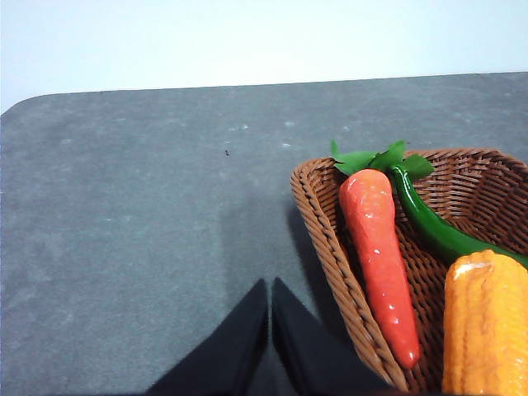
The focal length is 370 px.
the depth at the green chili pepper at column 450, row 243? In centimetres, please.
approx. 27.5 cm

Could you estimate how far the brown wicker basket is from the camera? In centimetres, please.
approx. 33.1 cm

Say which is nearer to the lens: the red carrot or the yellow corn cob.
the yellow corn cob

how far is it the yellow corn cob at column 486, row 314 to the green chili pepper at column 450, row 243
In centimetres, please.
approx. 9.1 cm

